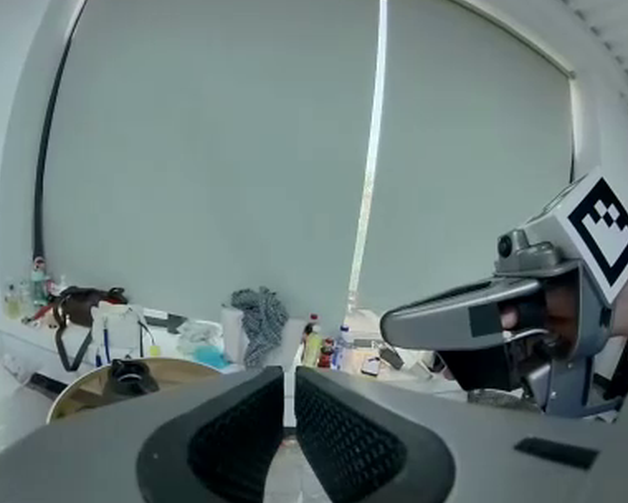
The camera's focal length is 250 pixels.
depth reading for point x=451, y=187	120.9 cm
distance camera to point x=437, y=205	120.8 cm
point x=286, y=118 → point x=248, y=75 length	27.7 cm
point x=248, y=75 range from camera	96.4 cm
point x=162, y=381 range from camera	86.2 cm
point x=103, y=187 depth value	93.3 cm
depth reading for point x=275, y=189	106.4 cm
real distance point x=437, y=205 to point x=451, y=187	13.6 cm
